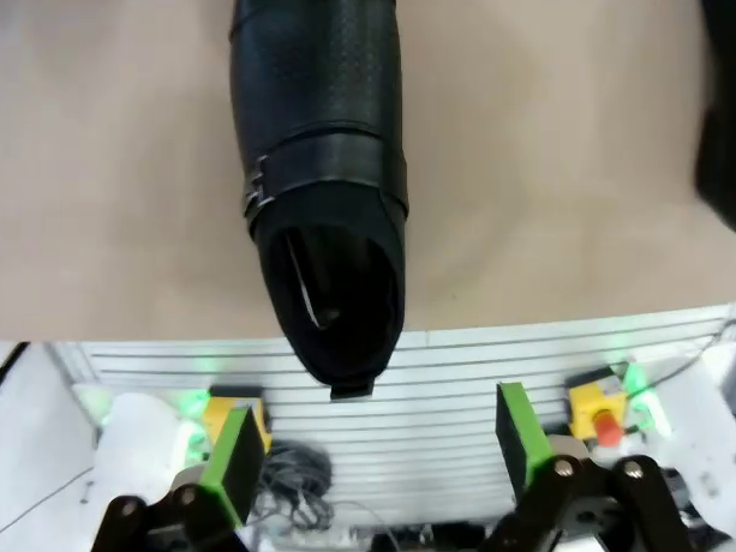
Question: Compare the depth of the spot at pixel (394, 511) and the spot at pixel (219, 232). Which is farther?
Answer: the spot at pixel (394, 511)

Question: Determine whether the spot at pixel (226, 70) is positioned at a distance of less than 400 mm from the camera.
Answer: yes

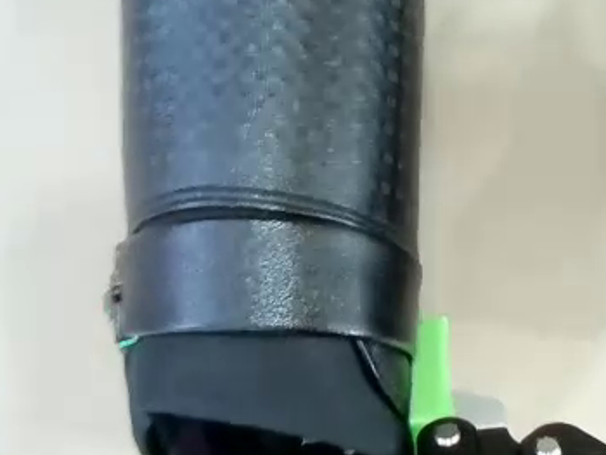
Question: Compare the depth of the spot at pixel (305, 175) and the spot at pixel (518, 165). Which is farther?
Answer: the spot at pixel (518, 165)

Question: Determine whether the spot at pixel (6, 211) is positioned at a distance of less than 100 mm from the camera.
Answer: no

